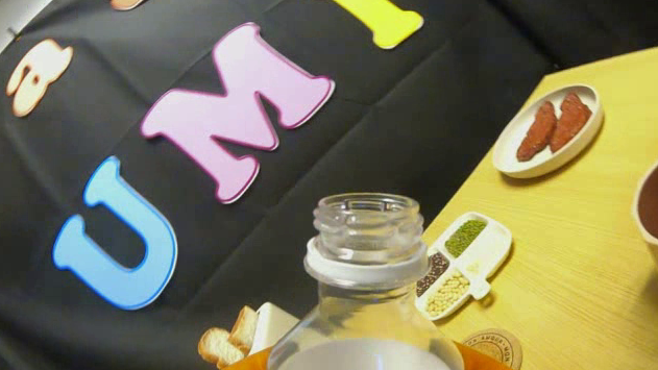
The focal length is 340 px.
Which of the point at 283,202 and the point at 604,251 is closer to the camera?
the point at 604,251

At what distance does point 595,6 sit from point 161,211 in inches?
49.04

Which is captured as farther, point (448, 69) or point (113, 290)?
point (448, 69)

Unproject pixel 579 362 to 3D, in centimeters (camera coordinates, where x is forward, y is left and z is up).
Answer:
(18.2, -19.7, -16.1)

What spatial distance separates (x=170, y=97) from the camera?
70.2 cm

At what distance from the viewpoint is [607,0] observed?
54.7 centimetres

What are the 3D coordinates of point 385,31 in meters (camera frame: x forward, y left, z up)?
(0.778, -0.130, 0.448)

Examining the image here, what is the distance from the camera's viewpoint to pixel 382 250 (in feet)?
0.29

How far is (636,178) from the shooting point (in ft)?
0.86

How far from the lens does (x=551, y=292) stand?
0.28 m

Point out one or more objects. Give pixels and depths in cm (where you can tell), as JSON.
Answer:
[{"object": "clear glass bottle", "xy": [366, 363]}, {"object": "round brown coaster", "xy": [496, 345], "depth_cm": 27.8}]

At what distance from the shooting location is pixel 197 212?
0.69 meters

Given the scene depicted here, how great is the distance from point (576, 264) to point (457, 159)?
520 millimetres

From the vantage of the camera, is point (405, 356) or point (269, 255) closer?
point (405, 356)

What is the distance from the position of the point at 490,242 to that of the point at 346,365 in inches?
15.96

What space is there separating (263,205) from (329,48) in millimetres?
445

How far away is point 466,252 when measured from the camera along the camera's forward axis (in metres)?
0.45

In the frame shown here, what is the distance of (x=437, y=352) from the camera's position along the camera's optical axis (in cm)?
9.0
